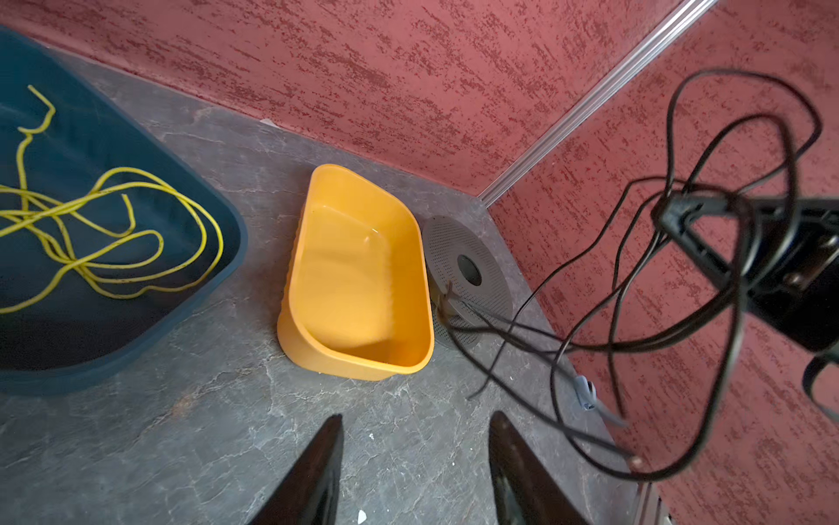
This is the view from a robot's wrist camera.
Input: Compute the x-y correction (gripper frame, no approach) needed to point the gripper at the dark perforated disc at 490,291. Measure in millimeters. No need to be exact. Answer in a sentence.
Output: The alignment correction needed for the dark perforated disc at 490,291 in the tool frame is 126 mm right and 168 mm down.
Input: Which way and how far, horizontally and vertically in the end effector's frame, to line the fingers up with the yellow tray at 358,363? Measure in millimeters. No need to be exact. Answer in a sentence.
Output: The alignment correction needed for the yellow tray at 358,363 in the tool frame is 47 mm left and 101 mm down.
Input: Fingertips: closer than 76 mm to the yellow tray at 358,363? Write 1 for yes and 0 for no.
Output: 0
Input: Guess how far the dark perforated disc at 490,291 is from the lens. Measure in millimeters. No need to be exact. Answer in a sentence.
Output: Relative to the camera, the dark perforated disc at 490,291 sits at a depth of 478 mm.
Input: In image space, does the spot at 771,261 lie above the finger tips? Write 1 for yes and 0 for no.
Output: 1.
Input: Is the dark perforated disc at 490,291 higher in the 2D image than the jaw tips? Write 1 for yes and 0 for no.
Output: 1.
